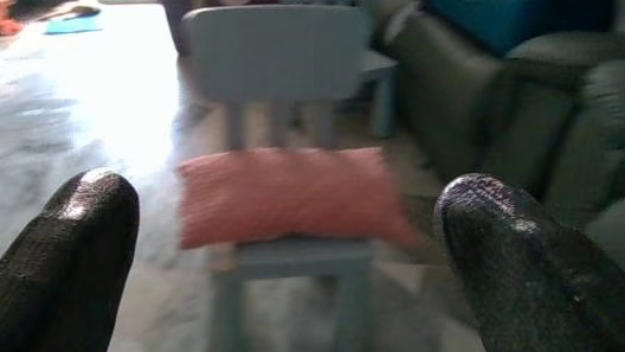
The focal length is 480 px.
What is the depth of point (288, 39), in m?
0.973
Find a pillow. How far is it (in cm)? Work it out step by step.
Pixel: (255, 194)
Opposite edges: (183, 198), (399, 196)
Size in pixels = sqrt((399 - 183)^2 + (198 - 196)^2) = 216 px
Real size: about 41.6 cm
Depth = focal length * real size / size in pixels = 480 * 41.6 / 216 = 92.4 cm
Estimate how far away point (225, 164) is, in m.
0.985
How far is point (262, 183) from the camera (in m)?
0.924
